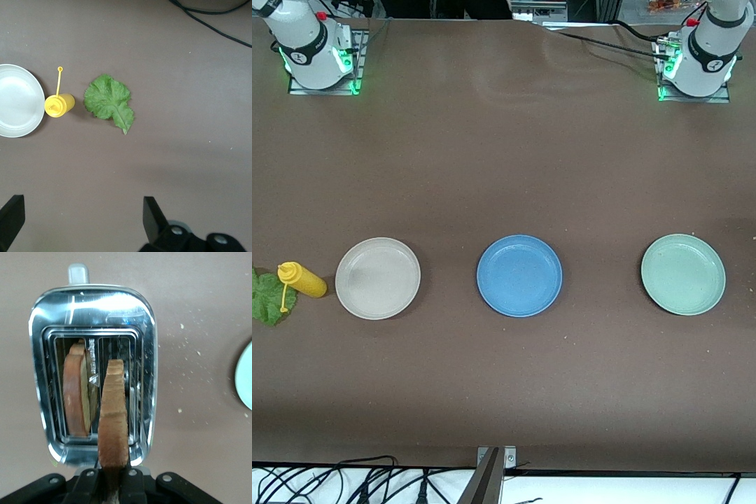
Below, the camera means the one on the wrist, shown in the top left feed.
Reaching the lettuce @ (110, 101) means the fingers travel 4.4 centimeters right, 8.2 centimeters up and 39.6 centimeters forward.
